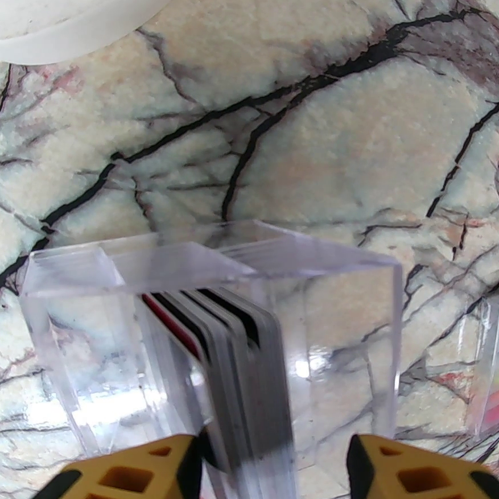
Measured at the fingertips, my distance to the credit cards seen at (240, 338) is 3.0 cm.
